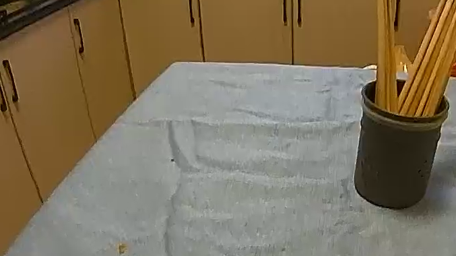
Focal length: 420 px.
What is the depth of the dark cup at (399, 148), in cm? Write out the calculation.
Physical size ≈ 7.0 cm
Opposite edges: (359, 139), (433, 156)
Apparent size = √((433 - 359)² + (156 - 139)²) = 76 px
Depth = focal length · physical size / apparent size = 420 · 7.0 / 76 = 38.7 cm
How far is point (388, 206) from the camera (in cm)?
38.4
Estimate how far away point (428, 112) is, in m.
0.363
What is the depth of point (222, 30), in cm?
157.8
